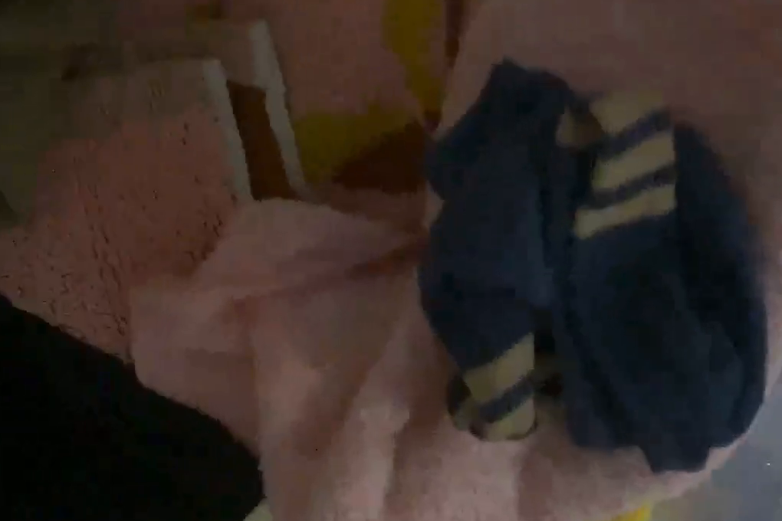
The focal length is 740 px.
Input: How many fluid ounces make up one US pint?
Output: 16 fluid ounces
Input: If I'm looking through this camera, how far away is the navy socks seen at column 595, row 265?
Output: About 16.4 centimeters
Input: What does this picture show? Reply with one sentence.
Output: It shows navy, striped sock-like items resting on soft pink cloth in poor light.
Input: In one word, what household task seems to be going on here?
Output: Laundry
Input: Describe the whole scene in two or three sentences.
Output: In a dim, slightly blurry view, dark blue sock-like garments with pale yellowish stripes lie bunched up on rumpled pink fabric. More cloth in pink, yellow and brown is visible behind them, and a black shape fills the lower left corner.
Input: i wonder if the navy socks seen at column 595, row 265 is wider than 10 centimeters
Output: No
